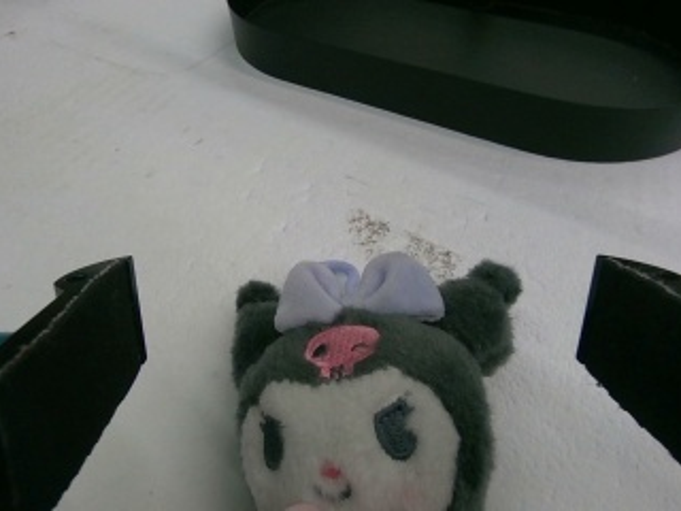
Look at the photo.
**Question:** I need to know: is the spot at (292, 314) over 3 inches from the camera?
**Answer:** yes

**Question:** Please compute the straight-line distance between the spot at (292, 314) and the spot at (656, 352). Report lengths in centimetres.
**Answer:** About 8.0 centimetres.

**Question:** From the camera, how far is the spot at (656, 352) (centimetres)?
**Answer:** Estimated at 7.6 centimetres.

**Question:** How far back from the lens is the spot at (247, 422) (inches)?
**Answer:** That's 4.3 inches.

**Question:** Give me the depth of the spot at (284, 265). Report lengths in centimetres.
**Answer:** About 19.0 centimetres from the camera.

